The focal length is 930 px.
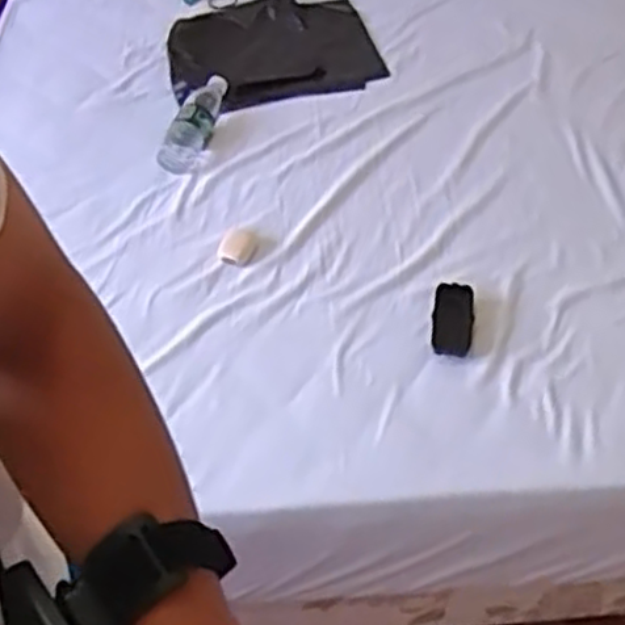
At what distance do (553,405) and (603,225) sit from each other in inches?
16.29

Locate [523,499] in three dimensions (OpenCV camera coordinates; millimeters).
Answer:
(252, 223, 1124)

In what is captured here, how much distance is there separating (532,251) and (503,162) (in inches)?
8.13

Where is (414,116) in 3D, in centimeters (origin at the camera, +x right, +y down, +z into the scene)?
(17.9, -34.6, 161.9)

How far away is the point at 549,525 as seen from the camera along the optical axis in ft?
3.797

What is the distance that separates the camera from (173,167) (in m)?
1.566

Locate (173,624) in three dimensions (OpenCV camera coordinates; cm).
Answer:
(-5.7, 12.7, 38.9)

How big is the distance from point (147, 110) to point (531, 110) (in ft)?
2.288

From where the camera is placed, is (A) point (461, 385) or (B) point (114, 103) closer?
(A) point (461, 385)

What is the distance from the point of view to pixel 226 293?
135.6 centimetres

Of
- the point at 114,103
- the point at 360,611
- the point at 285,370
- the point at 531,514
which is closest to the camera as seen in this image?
the point at 531,514

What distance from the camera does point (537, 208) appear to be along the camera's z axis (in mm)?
1515

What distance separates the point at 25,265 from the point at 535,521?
872 millimetres

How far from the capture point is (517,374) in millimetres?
1202

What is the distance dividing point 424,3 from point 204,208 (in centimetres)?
80.2

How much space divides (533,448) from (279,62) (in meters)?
0.956

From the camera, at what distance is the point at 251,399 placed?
1266mm

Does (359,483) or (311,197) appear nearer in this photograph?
(359,483)

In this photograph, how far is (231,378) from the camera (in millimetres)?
1290

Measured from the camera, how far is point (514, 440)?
3.786 ft

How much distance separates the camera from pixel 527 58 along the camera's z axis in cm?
167.0

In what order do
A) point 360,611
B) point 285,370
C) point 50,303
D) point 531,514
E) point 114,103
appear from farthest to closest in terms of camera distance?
1. point 114,103
2. point 360,611
3. point 285,370
4. point 531,514
5. point 50,303

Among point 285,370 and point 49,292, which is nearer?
point 49,292
